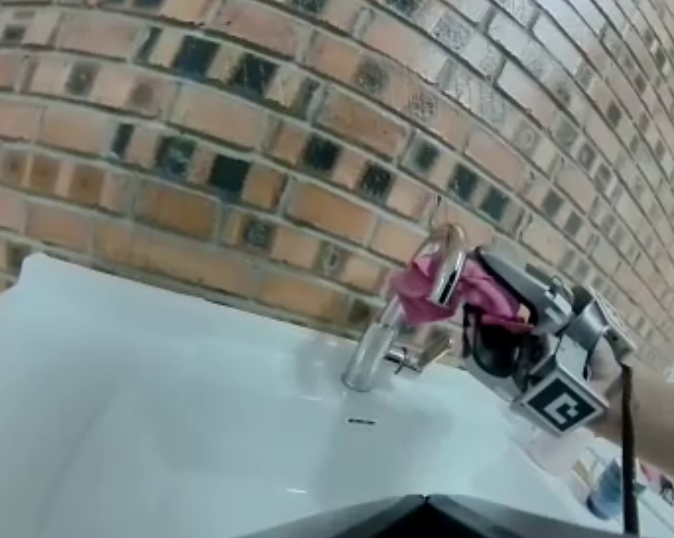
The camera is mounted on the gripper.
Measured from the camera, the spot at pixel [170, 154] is 14.5in away.
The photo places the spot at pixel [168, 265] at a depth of 15.9in.
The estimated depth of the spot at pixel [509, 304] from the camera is 9.4in.
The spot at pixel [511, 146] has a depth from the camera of 16.2in.
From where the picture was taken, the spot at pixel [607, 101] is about 15.6in away.
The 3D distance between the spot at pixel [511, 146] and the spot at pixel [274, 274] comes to 15.8in.
